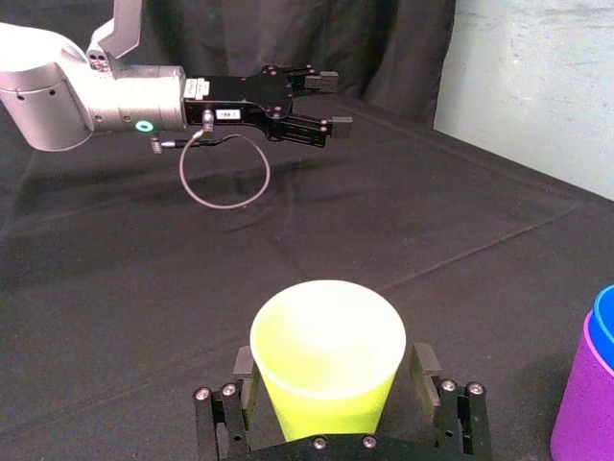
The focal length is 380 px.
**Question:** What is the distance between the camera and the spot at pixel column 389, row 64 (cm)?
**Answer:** 82 centimetres, roughly.

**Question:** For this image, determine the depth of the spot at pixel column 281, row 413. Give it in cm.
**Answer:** That's 16 centimetres.

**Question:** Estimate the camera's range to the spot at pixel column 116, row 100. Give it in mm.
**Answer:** 312 millimetres.

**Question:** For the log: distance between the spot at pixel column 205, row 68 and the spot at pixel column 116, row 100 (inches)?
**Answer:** About 19 inches, straight-line.

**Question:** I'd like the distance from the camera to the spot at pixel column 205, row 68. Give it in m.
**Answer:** Approximately 0.74 metres.

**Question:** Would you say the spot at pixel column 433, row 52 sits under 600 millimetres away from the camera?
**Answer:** no

